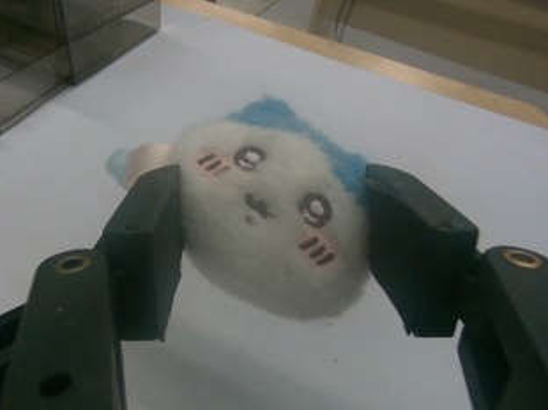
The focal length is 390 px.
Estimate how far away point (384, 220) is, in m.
0.09
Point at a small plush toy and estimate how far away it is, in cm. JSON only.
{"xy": [273, 197], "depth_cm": 9.1}
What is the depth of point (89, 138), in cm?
25.9
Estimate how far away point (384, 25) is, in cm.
138.9
